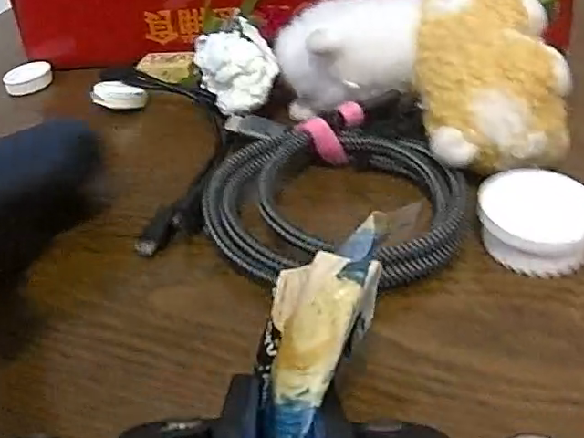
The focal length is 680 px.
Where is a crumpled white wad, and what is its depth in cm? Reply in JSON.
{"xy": [239, 68], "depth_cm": 28.6}
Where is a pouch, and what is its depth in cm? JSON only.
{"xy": [6, 160], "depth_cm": 22.9}
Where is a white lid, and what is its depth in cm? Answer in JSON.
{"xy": [540, 214], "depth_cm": 20.6}
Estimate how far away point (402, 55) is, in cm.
26.9
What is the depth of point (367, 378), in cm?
18.1
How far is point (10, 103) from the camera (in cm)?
36.9
